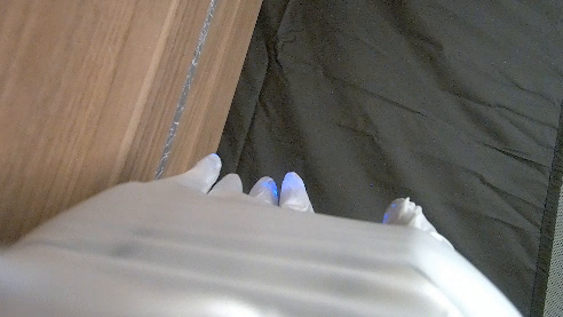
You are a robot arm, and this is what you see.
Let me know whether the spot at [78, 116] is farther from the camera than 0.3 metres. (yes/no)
No
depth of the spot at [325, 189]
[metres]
0.548 metres
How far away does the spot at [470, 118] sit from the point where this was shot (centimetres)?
61.9 centimetres
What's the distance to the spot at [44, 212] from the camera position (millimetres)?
133 millimetres
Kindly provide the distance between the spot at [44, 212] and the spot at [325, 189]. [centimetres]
47.1 centimetres
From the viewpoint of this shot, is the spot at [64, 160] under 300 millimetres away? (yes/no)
Yes
